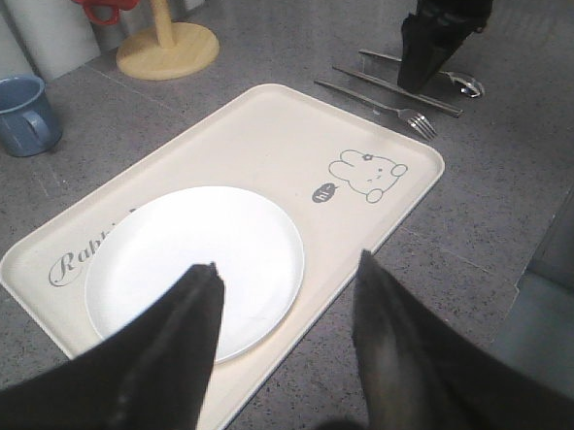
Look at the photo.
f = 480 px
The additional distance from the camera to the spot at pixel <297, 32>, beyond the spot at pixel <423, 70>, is 26.2 cm.
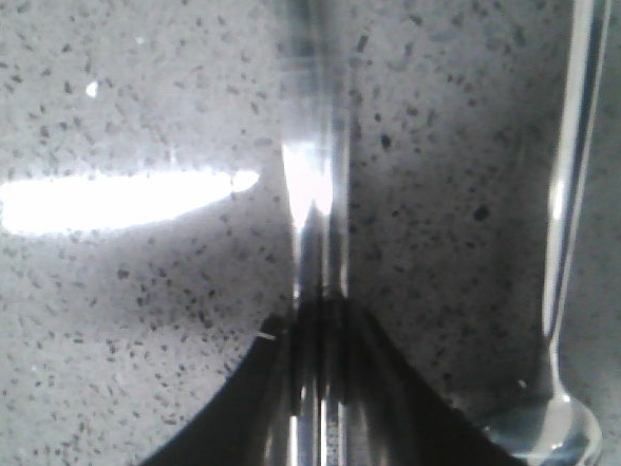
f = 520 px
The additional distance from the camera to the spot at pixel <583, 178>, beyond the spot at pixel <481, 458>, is 4.8 cm.
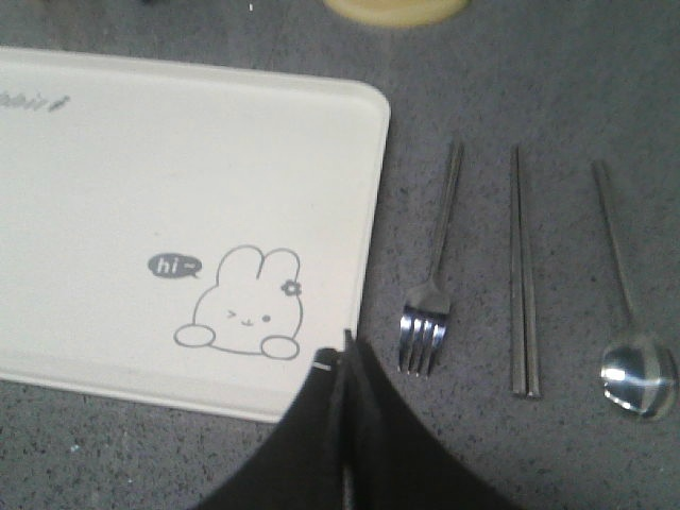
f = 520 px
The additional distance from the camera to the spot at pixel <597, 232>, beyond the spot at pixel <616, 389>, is 6.2 cm.
